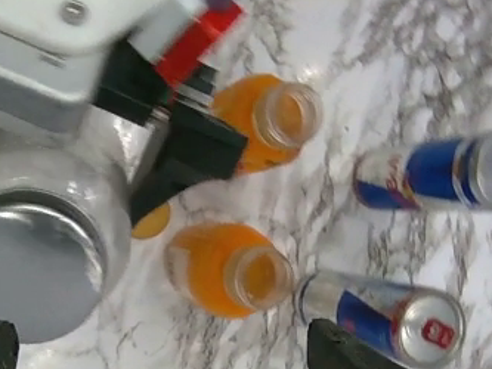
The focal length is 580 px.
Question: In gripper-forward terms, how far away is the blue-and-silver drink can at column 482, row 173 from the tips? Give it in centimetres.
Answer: 19.0

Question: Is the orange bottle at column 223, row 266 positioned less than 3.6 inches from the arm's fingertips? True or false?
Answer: false

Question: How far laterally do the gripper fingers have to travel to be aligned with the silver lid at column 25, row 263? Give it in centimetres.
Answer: 4.5 left

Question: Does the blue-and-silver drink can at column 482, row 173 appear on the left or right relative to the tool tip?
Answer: right

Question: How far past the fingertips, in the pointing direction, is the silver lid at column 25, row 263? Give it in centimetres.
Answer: 4.0

